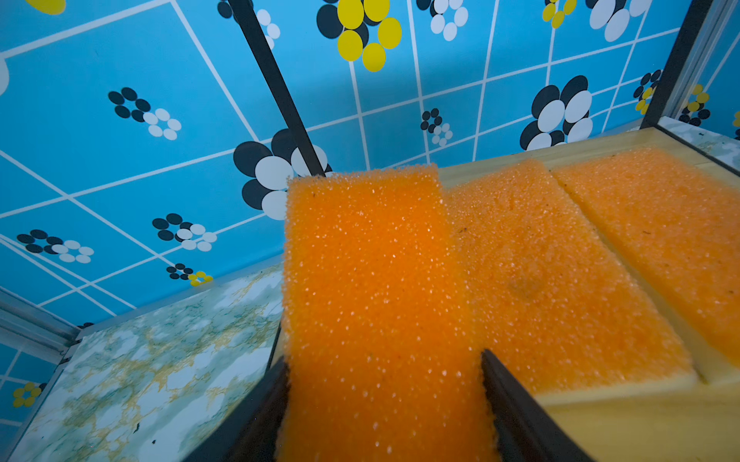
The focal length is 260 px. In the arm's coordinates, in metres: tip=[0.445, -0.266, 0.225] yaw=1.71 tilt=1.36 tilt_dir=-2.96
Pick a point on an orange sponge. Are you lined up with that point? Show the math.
Orange sponge: at (372, 260)
Spot straight below the gripper: (384, 364)
Error right in the image ≈ 0.000 m
Error up in the image ≈ 0.025 m
Image right, in the arm's axes = (cos(yaw), sin(yaw)) = (cos(1.71), sin(1.71)) = (-0.139, 0.990)
Image up, in the arm's axes = (-sin(yaw), cos(yaw)) = (-0.990, -0.139)
Move = error right × image right + error up × image up = 0.000 × (-0.139, 0.990) + 0.025 × (-0.990, -0.139) = (-0.025, -0.003) m
Target = tip + move = (0.445, -0.266) + (-0.025, -0.003) = (0.420, -0.269) m
Length of the move = √((-0.025)² + (-0.003)²) = 0.025 m
Lined up (within 0.02 m)? 0.025 ≥ 0.02, so no
